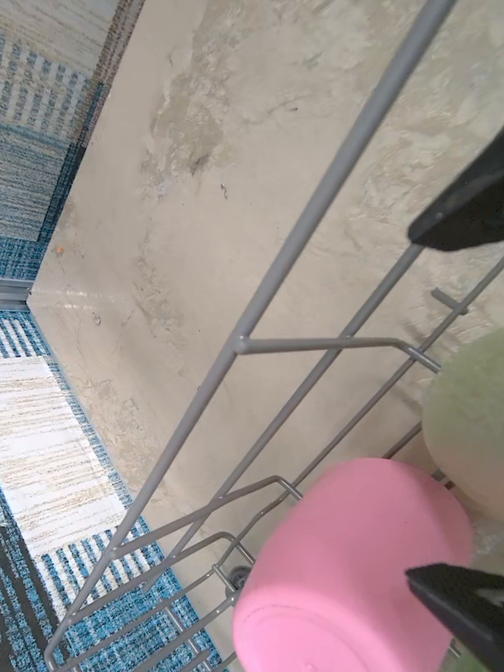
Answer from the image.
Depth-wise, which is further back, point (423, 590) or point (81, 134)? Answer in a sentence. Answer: Of point (423, 590) and point (81, 134), the more distant from the viewpoint is point (81, 134).
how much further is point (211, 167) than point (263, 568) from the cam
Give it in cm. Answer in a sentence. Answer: In this image, point (211, 167) is behind point (263, 568) by roughly 20.5 cm.
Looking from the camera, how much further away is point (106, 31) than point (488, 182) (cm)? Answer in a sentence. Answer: Along the viewing axis, point (106, 31) lies beyond point (488, 182) by 34.9 cm.
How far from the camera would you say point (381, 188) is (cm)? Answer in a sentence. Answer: Point (381, 188) lies at roughly 26.5 cm from the camera.
